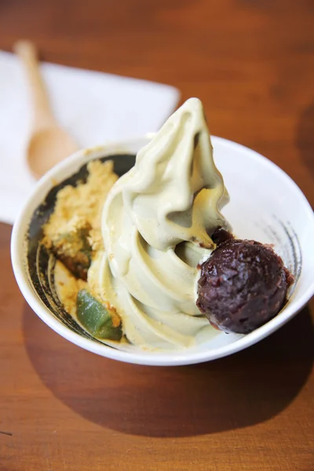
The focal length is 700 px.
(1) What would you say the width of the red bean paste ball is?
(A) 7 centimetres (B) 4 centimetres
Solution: B
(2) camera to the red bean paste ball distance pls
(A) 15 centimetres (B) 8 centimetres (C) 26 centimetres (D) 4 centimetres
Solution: C
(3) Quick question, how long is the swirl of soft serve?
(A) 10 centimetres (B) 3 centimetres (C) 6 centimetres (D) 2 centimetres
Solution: A
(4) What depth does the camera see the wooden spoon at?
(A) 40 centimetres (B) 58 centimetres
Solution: A
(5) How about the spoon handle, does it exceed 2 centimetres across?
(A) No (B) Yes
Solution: A
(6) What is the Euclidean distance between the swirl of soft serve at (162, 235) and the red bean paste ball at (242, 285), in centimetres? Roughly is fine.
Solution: 4 centimetres
